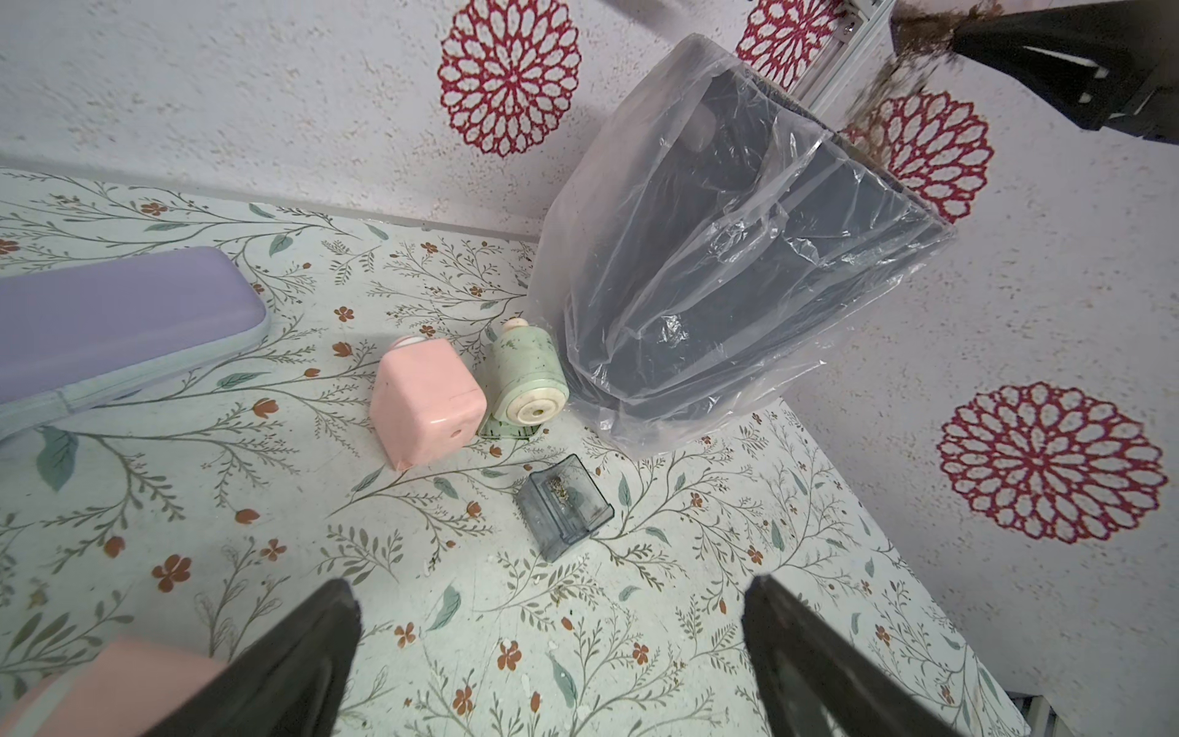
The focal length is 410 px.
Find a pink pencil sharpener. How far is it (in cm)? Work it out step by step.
Pixel: (427, 408)
Edge pixels: (394, 343), (449, 452)
Span in the image = √((449 - 394)² + (452 - 343)²) = 122 px
Real span ≈ 7.9 cm
Depth = focal length × real span / span in the image = 410 × 7.9 / 122 = 26.5 cm
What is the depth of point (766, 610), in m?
0.090
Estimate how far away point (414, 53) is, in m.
0.404
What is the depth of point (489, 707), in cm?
24.4
